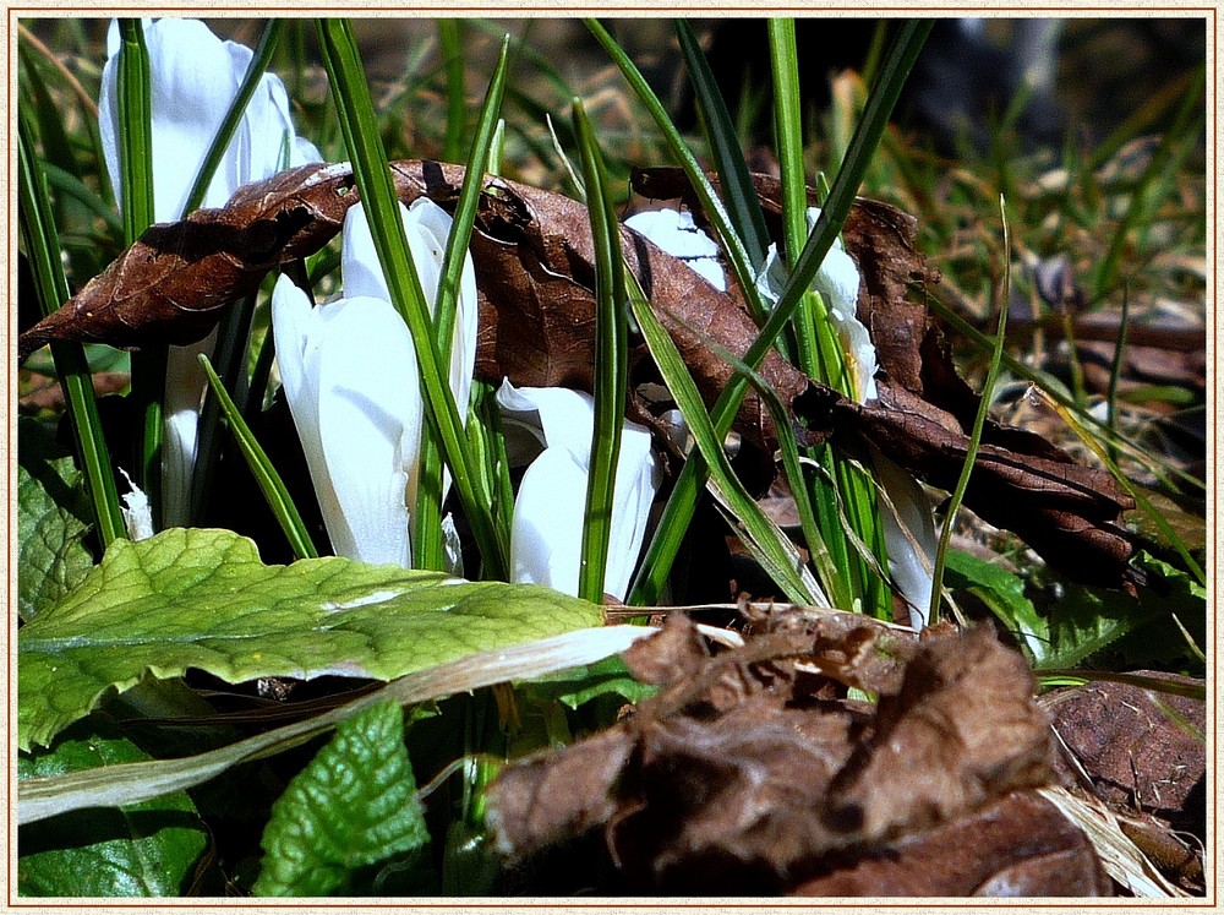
Tell me if the small green leaflet near (x=257, y=621) is beyond 10 centimetres from the camera. yes
Report the depth value at the brown leaf litter near (x=695, y=316). 25.2 centimetres
What's the depth of the white crocus flower near (x=175, y=169) in this frame? 25.7 centimetres
So how far away from us is the green grass blade near (x=818, y=332) in this picture? 25.3 centimetres
distance camera the point at (x=502, y=283) 25.3 centimetres
